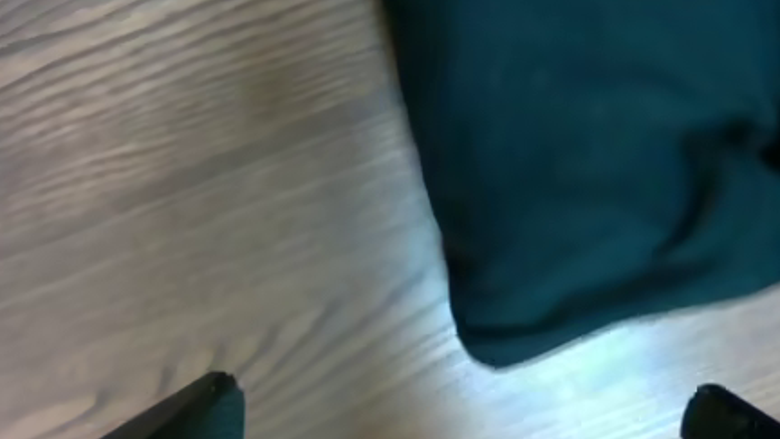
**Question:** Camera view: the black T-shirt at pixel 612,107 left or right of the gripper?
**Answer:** right

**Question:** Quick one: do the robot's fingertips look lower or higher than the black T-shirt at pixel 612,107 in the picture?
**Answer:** lower

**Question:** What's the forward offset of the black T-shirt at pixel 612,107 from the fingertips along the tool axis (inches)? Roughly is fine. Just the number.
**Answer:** 6

